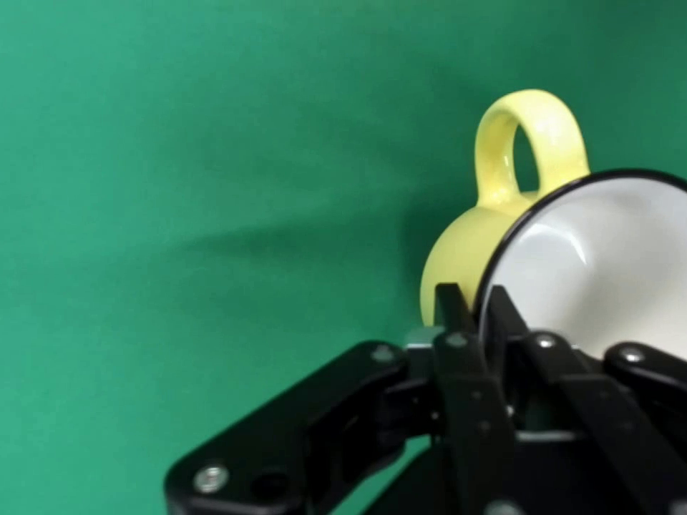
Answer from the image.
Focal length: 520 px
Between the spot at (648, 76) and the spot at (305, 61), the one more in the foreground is the spot at (305, 61).
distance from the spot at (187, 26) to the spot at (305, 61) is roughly 5.0 cm
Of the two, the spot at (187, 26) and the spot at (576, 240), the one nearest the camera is the spot at (576, 240).
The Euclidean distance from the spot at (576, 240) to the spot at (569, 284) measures 1.7 cm.
